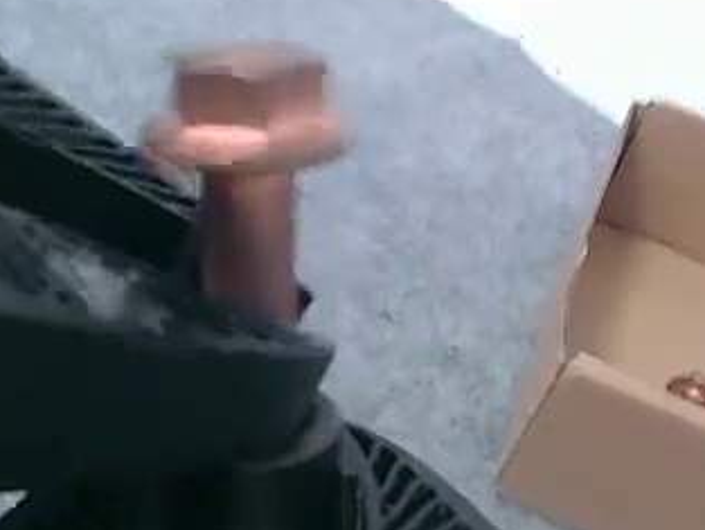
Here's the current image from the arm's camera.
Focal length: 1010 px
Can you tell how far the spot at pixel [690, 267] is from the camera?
roughly 0.476 m
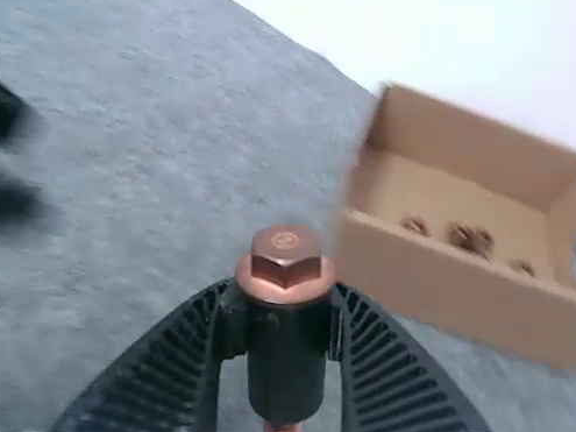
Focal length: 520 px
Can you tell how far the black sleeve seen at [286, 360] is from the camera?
roughly 0.122 m
